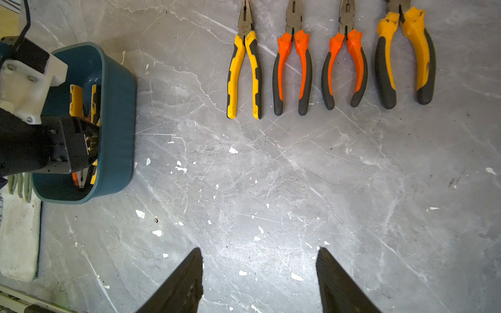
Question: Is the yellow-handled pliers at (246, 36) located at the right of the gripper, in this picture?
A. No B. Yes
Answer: A

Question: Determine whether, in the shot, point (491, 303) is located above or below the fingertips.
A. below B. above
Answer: A

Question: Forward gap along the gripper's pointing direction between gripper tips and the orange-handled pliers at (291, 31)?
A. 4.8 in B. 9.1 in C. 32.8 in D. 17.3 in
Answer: B

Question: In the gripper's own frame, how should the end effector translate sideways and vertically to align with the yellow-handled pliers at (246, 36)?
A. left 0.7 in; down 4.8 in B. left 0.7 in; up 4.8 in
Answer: B

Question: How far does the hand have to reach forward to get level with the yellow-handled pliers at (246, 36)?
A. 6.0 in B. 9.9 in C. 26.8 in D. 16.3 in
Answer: B

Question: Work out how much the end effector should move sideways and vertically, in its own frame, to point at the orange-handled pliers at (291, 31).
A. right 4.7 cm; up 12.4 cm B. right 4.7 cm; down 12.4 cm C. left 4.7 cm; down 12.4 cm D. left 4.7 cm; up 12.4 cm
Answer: A

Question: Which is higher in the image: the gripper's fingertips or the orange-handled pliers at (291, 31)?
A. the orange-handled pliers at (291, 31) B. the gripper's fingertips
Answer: A

